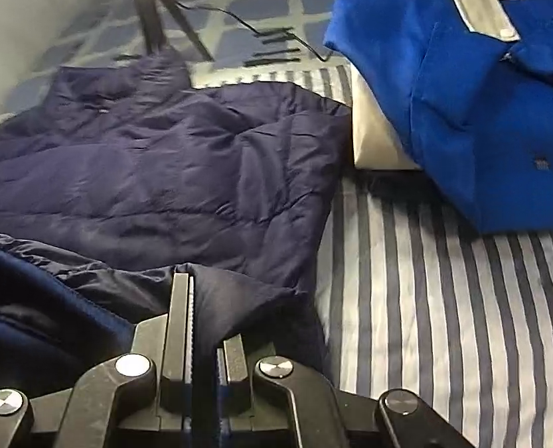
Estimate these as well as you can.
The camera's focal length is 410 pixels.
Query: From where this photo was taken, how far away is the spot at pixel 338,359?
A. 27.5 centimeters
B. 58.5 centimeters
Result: A
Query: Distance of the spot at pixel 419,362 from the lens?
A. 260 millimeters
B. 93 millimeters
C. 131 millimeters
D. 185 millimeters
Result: A
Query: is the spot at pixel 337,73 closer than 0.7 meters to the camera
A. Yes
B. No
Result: A
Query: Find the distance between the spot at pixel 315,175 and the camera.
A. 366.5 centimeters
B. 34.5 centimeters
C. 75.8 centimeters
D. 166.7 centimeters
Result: B
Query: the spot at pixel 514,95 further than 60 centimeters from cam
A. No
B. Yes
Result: A
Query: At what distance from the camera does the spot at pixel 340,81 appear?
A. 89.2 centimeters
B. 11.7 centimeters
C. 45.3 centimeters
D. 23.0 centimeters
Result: C
